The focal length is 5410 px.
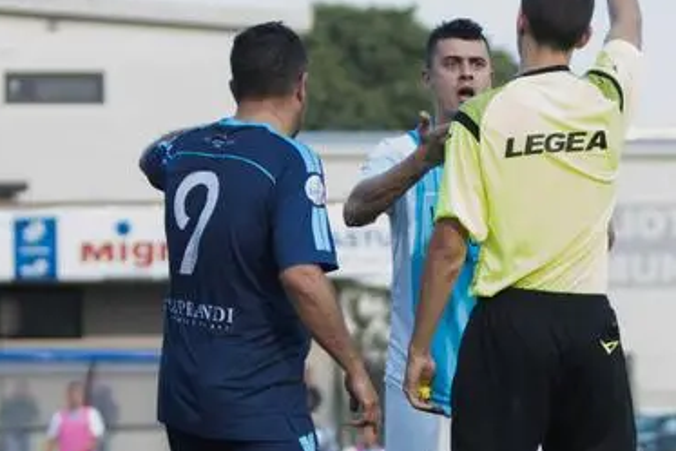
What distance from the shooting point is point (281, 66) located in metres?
16.8

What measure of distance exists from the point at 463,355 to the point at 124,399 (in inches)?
2439

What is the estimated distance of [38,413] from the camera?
255 feet

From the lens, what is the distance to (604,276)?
52.6ft

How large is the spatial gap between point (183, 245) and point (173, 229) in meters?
0.11

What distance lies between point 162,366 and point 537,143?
1.94 metres

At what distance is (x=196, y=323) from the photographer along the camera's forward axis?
1668 centimetres

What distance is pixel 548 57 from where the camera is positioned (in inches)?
623

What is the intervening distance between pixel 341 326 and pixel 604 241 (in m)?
0.88

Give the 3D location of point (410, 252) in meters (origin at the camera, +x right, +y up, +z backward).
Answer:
(0.25, -0.09, -18.47)

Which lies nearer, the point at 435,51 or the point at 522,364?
the point at 522,364

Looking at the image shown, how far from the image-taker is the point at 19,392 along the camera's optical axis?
77.7 meters

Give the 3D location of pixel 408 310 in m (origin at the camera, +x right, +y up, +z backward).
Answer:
(0.24, -0.29, -18.39)

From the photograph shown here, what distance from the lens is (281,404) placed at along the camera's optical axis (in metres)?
16.6

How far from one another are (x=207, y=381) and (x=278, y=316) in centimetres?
30

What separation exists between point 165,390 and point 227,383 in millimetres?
296

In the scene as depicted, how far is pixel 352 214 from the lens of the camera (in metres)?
17.3

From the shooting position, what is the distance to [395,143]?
1874 cm

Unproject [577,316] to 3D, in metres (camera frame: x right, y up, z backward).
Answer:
(0.70, -0.26, -15.72)
